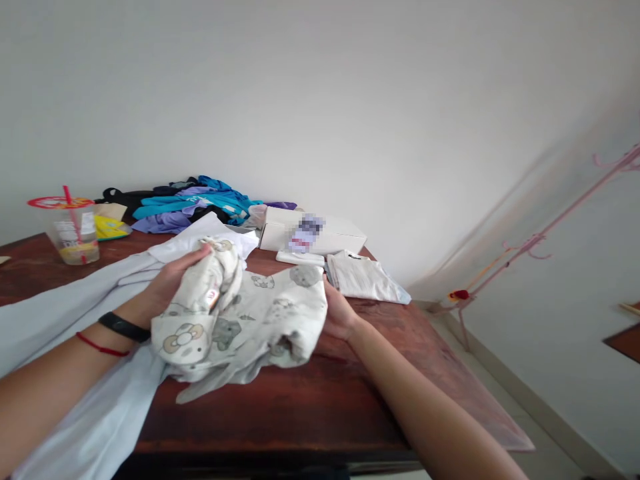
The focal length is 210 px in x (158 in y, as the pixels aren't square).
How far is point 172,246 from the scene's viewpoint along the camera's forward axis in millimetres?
474

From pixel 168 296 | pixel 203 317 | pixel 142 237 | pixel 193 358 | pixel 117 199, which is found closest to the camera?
pixel 193 358

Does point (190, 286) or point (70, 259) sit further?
point (70, 259)

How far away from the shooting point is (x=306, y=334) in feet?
0.782

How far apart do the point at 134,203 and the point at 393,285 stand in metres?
0.854

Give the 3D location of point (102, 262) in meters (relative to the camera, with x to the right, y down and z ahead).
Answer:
(-0.508, 0.068, 0.425)

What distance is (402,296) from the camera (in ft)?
1.856

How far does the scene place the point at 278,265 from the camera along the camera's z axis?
0.600 metres

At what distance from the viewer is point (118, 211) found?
538 mm

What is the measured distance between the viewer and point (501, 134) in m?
1.106

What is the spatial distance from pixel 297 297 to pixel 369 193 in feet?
3.297

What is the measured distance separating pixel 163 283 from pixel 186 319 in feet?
0.251

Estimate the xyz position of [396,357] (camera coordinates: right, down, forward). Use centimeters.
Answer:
(11.1, 23.0, 32.5)

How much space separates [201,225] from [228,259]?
34.9cm

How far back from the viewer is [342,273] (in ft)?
1.867

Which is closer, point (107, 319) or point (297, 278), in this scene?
point (107, 319)

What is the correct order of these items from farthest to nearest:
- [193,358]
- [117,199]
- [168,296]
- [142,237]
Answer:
1. [117,199]
2. [142,237]
3. [168,296]
4. [193,358]

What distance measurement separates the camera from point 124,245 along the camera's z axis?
0.501 meters

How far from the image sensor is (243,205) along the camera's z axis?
0.791 meters

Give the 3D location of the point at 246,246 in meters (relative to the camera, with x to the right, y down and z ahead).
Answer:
(-0.195, 0.022, 0.524)

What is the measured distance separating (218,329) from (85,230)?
393mm

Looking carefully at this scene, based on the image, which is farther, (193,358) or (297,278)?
(297,278)

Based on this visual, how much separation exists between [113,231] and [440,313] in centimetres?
189.1
